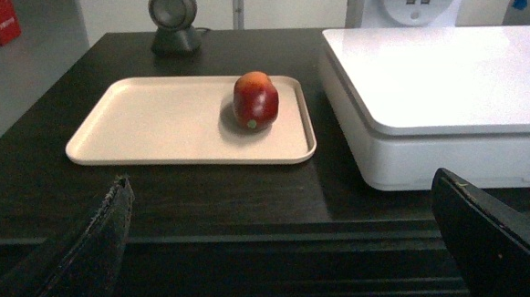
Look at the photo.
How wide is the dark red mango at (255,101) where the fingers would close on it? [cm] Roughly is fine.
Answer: About 6 centimetres.
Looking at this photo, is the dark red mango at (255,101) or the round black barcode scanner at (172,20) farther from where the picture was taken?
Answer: The round black barcode scanner, I'd say.
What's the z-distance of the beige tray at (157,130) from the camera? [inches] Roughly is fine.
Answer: About 19 inches.
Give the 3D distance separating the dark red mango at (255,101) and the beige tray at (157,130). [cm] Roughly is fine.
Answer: Close to 14 centimetres.
